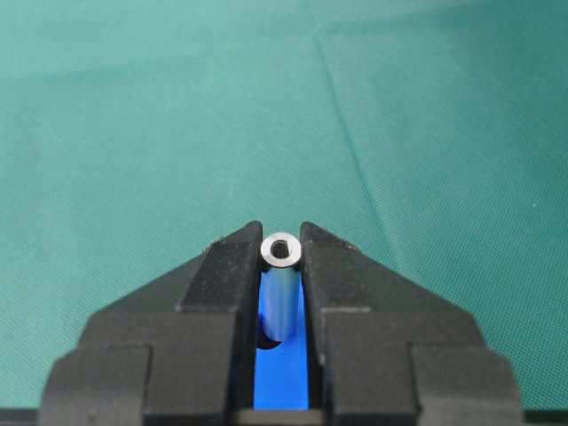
Point (227, 75) farther than point (277, 392) by? -> around 12.8 cm
how far away is the shaft seen at (280, 288) from the camera in this shot -> around 15.1 cm
Let me know whether point (272, 122) is farther from the camera than 40 cm. Write 1 for yes and 0 for no. -> 0
Distance, point (227, 75) to the shaft seen at (280, 288)? -> around 19.3 cm
Would point (118, 104) be more than 70 cm from the camera in this shot? Write 1 for yes and 0 for no. -> 0
In three-dimensional space, how far apart are point (341, 375) and point (277, 392)? -> around 11.0 cm
What's the spatial distance between point (164, 34) and point (87, 77)? -> around 5.1 cm
Answer this for the image: point (341, 375) closer to the camera than point (164, 34)? Write 1 for yes and 0 for no. -> 1
